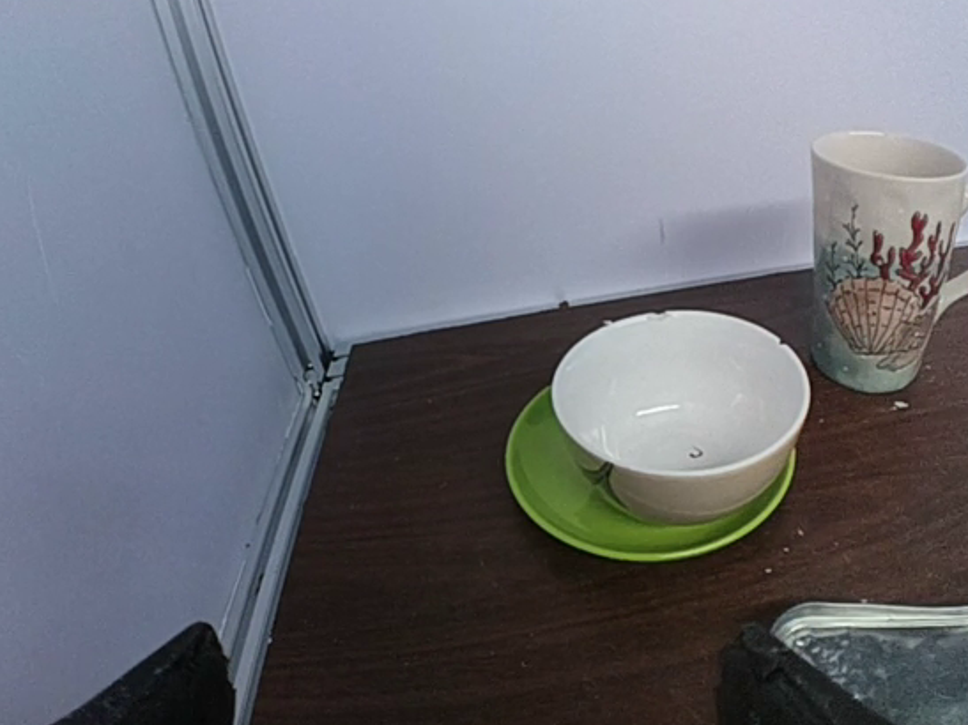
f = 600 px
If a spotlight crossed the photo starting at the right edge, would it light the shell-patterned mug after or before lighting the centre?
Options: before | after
before
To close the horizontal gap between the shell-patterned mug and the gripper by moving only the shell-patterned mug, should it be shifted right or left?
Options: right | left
left
